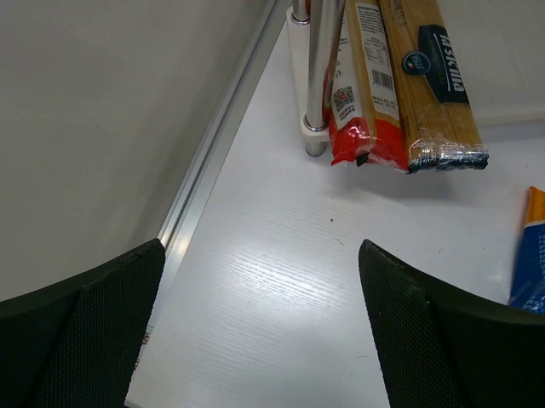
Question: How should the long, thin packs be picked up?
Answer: Gently, without bending them

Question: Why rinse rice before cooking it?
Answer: To wash off excess starch

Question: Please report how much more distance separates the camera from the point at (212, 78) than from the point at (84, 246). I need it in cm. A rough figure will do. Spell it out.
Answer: eight centimetres

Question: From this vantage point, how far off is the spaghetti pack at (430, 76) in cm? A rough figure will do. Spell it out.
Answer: thirty-four centimetres

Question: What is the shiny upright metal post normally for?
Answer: Holding up a shelf or rack

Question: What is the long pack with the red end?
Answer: It looks like a plastic pack of spaghetti.

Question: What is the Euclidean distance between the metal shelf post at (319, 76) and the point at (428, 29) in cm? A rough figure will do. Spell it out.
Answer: seventeen centimetres

